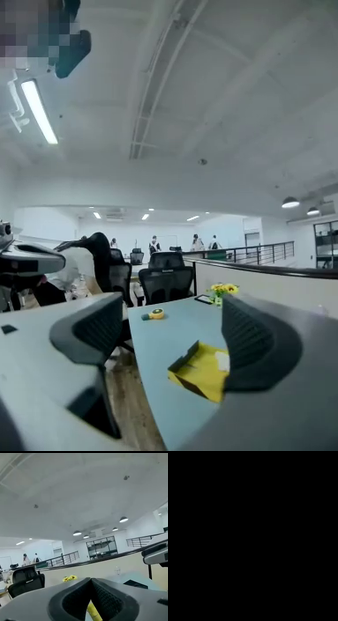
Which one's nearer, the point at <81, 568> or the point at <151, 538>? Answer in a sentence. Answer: It looks like the point at <81, 568> is nearer.
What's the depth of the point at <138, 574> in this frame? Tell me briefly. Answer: Depth: 0.79 metres.
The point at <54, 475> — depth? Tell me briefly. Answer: Somewhere near 1.94 metres.
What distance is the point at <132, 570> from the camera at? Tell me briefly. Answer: Close to 0.92 metres.
